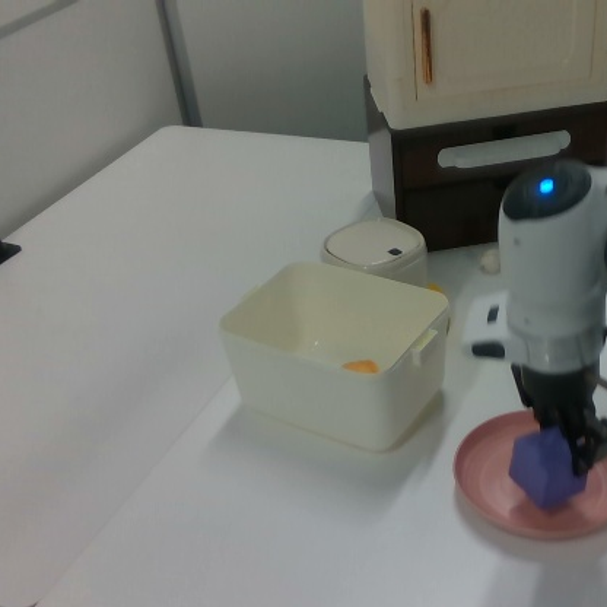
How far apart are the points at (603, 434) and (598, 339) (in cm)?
10.6
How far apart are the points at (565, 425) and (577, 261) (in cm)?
22.0
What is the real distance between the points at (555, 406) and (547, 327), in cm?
11.0
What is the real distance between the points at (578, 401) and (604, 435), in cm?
4.1
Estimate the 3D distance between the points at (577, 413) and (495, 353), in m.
0.105
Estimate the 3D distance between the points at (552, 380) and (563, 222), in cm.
17.9
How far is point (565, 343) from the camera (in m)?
0.760
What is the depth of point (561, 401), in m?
0.825
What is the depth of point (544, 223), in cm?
67.8
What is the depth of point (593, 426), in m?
0.840
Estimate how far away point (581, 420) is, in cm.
84.3
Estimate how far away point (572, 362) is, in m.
0.779
